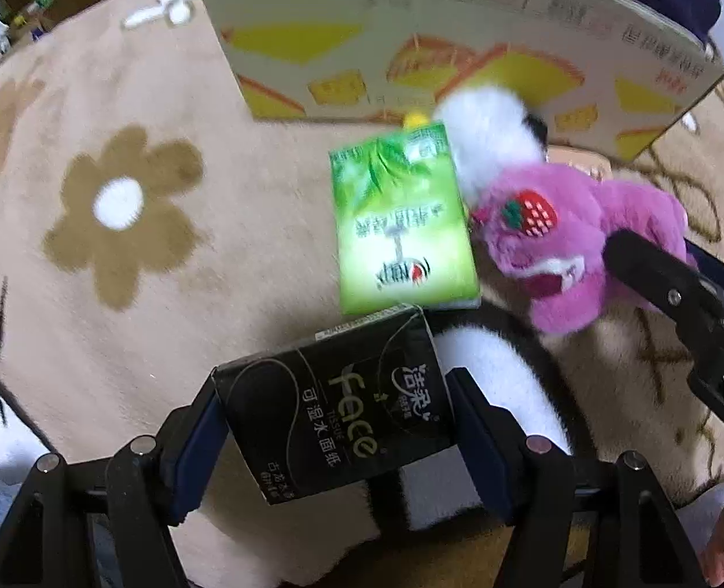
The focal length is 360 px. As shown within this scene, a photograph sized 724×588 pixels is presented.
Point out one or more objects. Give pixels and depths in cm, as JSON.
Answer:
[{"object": "black tissue pack", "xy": [345, 405], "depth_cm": 9.7}]

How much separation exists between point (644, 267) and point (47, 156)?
0.348 m

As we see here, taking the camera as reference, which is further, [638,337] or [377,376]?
[638,337]

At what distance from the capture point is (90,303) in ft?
0.511

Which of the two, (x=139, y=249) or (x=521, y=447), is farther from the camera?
(x=139, y=249)

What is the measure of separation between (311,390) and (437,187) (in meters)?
0.087

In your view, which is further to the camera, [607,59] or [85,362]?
[85,362]

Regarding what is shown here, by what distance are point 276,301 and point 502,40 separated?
0.161 metres

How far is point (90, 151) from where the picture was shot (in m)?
0.173

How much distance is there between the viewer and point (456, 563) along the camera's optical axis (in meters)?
0.138

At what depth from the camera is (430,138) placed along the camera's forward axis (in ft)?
0.441

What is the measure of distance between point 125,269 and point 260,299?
8.1 cm

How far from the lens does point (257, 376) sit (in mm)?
96

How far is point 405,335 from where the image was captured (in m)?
0.098

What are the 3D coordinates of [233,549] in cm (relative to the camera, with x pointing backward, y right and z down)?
(-13.6, -6.1, 12.9)

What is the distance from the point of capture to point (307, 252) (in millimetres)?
166

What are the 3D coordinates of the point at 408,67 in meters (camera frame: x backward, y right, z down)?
(-0.150, 0.024, -0.111)

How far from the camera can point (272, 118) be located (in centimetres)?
18.1
